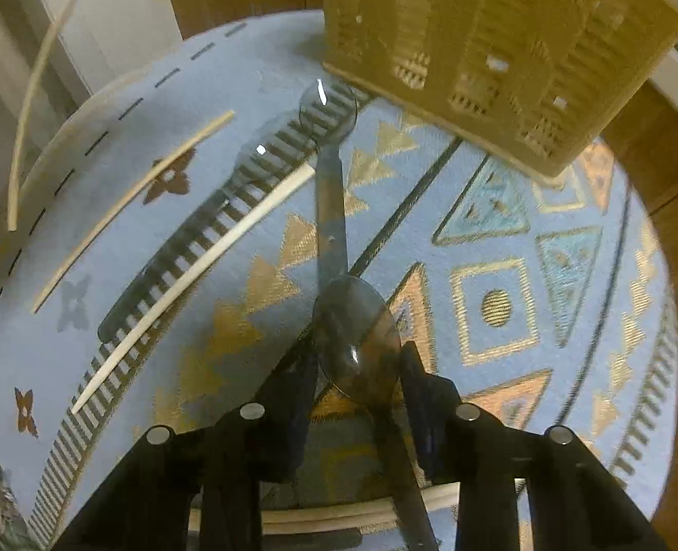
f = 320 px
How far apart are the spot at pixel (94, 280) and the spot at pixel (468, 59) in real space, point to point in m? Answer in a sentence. From the spot at pixel (94, 280) to the spot at pixel (468, 59) it is 0.231 m.
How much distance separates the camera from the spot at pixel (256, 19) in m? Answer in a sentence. From where the picture was taken, the spot at pixel (256, 19) is about 0.217 m away.
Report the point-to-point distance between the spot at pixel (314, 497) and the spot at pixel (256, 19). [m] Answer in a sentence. The spot at pixel (256, 19) lies at a distance from the spot at pixel (314, 497) of about 0.354 m.
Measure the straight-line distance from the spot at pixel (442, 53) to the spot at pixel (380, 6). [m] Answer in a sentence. The distance of the spot at pixel (442, 53) from the spot at pixel (380, 6) is about 0.044 m.
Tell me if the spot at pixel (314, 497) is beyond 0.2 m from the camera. nope
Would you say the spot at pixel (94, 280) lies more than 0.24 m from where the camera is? nope
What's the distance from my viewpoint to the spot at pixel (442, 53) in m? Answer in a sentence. The camera sees the spot at pixel (442, 53) at a depth of 0.130 m.
